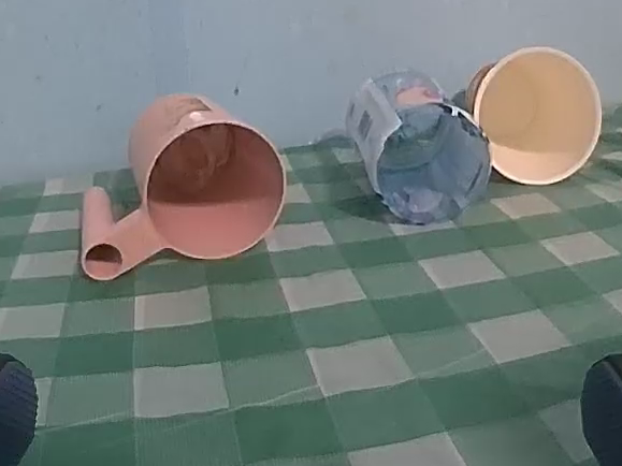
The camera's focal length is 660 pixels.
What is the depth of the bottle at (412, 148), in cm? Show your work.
True span ≈ 6.3 cm
Edges: (368, 178), (466, 113)
Span in pixels = sqrt((466 - 368)^2 + (178 - 113)^2) = 118 px
Distance from the camera = focal length * true span / span in pixels = 660 * 6.3 / 118 = 35.2 cm
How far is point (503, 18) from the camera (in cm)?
51.7
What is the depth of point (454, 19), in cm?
50.7
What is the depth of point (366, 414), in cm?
22.2
